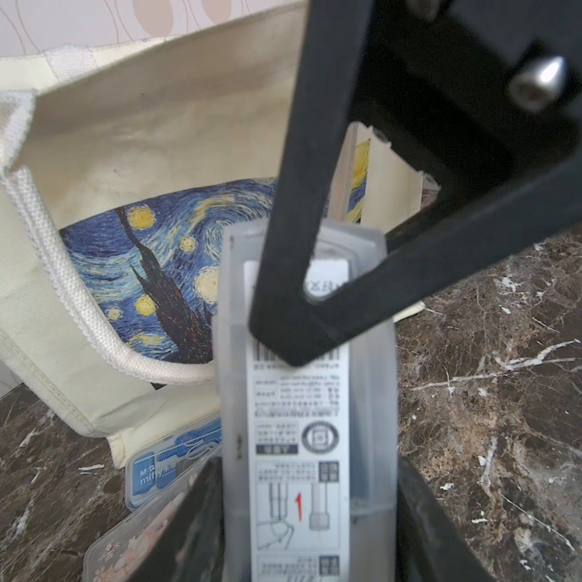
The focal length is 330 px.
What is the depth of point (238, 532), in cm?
7.4
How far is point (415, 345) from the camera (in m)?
0.35
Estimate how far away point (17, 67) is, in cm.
26.2
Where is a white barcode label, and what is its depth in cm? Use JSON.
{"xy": [298, 398], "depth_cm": 7.2}
